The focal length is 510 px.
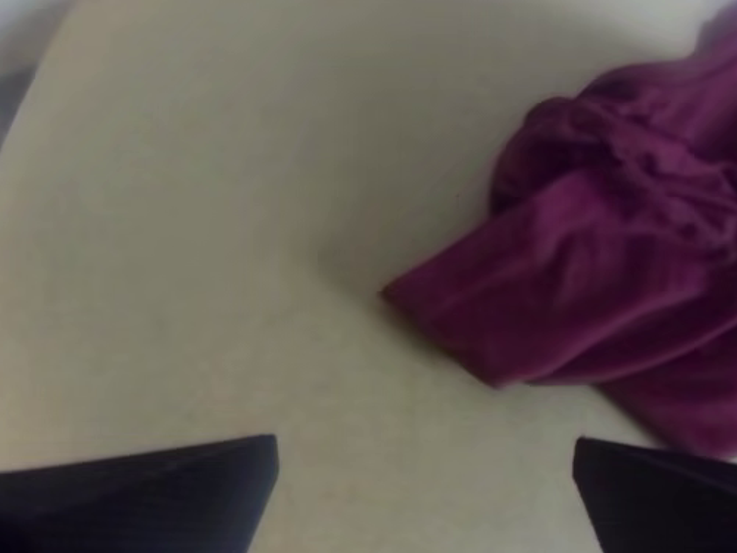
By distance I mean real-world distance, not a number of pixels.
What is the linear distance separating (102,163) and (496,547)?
307mm

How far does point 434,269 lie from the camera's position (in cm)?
21.9

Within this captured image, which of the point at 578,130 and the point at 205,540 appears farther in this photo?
the point at 578,130

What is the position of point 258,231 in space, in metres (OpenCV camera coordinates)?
(-0.057, -0.024, 0.258)

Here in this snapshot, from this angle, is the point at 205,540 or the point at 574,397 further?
the point at 574,397

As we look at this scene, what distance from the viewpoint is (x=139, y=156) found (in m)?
0.285

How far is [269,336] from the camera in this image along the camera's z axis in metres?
0.235

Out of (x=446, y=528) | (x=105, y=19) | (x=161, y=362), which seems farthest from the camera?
(x=105, y=19)

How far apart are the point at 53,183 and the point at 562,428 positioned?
1.084ft

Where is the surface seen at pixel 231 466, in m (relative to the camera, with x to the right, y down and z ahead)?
(-0.026, 0.034, 0.087)

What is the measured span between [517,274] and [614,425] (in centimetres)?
8.6

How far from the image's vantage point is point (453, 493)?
202mm

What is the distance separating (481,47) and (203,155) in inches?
7.51

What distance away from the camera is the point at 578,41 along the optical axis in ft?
1.035

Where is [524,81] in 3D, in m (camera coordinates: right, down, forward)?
(0.096, -0.126, 0.297)

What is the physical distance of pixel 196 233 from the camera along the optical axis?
0.260 meters

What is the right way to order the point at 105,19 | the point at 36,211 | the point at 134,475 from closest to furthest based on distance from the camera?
the point at 134,475, the point at 36,211, the point at 105,19

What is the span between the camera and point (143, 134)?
29.2 cm

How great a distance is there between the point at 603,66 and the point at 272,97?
222 mm

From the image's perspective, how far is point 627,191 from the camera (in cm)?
21.7

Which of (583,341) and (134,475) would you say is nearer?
(134,475)

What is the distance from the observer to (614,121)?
0.786 ft

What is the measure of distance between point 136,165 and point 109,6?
0.213m
